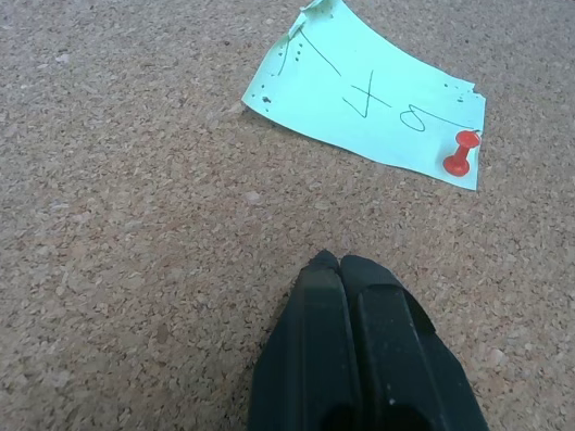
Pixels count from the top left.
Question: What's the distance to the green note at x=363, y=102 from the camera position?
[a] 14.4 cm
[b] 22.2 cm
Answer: a

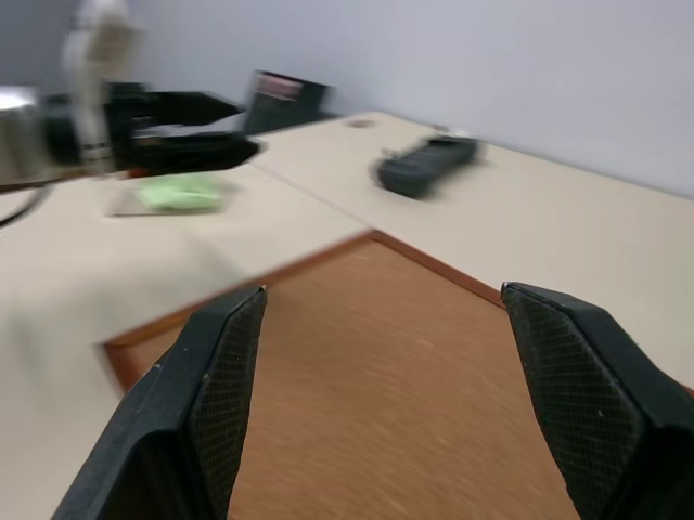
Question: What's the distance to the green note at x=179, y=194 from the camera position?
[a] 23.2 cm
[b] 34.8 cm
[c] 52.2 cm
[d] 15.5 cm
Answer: c

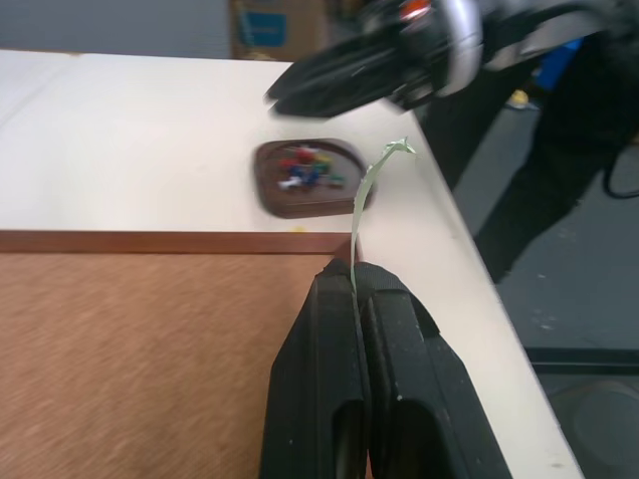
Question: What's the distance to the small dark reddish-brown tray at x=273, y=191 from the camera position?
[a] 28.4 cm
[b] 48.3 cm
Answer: a

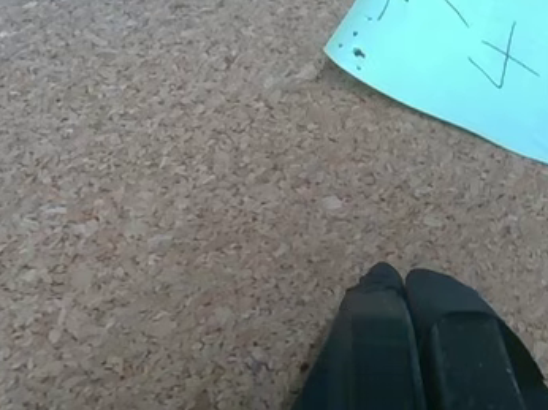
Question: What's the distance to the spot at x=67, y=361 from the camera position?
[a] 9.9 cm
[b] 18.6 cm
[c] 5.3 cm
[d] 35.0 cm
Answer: a

